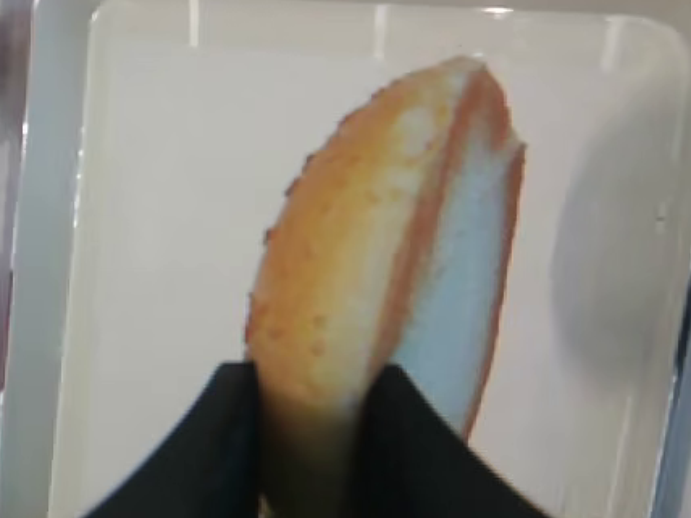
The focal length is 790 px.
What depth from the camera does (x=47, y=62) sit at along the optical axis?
1.056 ft

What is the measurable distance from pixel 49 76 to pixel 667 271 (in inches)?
9.75

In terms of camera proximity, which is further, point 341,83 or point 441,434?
point 341,83

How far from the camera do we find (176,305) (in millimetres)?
321

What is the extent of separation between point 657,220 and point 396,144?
161mm

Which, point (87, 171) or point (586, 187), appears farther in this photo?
point (87, 171)

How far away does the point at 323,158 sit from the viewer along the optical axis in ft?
0.388

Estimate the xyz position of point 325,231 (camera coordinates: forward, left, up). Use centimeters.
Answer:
(10.8, 0.3, 0.4)

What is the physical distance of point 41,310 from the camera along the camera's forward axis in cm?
33.8

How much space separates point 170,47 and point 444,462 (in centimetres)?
26.2

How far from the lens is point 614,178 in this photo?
0.826 feet

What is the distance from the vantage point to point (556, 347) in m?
0.263

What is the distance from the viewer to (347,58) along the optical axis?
0.931ft

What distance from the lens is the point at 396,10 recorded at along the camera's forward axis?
0.903 feet

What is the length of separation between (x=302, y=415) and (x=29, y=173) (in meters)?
0.262

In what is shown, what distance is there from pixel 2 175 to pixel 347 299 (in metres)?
0.299

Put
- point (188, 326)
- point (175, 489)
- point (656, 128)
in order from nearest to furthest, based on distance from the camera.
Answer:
point (175, 489) < point (656, 128) < point (188, 326)

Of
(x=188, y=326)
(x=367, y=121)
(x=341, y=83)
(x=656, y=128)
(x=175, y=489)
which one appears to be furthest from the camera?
(x=188, y=326)

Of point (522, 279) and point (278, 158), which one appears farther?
point (278, 158)

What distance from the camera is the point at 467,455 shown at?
0.297 feet

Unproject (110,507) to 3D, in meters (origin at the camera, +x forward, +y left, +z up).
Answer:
(0.078, 0.023, -0.025)

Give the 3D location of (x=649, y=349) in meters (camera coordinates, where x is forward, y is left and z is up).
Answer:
(0.250, -0.094, -0.028)

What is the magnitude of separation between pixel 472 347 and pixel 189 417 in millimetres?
68
